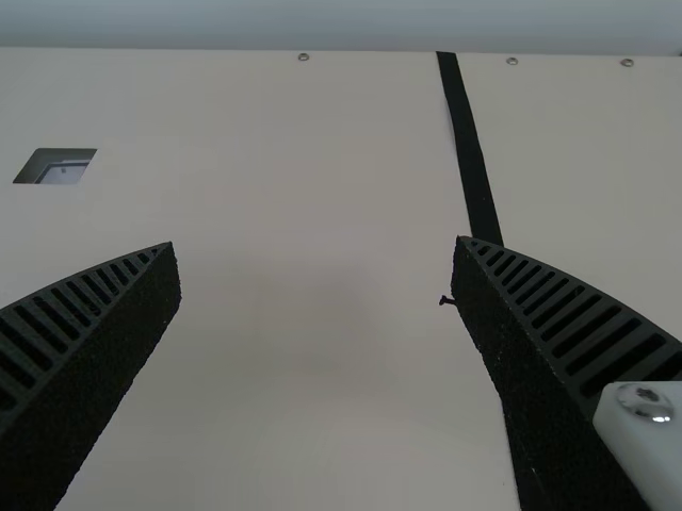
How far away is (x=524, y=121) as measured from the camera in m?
0.439

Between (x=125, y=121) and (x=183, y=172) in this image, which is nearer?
(x=183, y=172)

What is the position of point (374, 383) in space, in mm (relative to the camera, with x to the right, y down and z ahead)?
(21, 84, 272)

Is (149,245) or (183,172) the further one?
(183,172)

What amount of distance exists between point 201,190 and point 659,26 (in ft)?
1.967

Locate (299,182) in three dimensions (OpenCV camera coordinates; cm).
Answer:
(-3.9, -6.7, 38.6)

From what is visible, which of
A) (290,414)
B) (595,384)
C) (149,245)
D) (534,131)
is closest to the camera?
(595,384)

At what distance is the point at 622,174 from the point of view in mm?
391

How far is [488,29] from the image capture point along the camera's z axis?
544mm

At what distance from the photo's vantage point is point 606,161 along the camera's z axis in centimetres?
40.1

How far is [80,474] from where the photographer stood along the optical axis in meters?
0.242

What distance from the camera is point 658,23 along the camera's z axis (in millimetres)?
528

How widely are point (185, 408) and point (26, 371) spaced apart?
21.1cm

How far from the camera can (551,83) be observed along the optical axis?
19.00 inches

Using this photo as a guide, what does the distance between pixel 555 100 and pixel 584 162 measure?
104mm

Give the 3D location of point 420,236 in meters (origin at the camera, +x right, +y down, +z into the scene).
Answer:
(0.065, -0.015, 0.346)

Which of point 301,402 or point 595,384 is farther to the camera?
point 301,402

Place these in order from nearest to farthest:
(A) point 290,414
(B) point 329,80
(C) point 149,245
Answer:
1. (A) point 290,414
2. (C) point 149,245
3. (B) point 329,80

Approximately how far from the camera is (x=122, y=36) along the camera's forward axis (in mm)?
570

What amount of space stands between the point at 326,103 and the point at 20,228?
1.032 ft

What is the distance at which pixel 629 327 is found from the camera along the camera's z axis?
0.076 meters

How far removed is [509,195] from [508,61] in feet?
0.787

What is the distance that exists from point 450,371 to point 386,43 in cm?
46.3
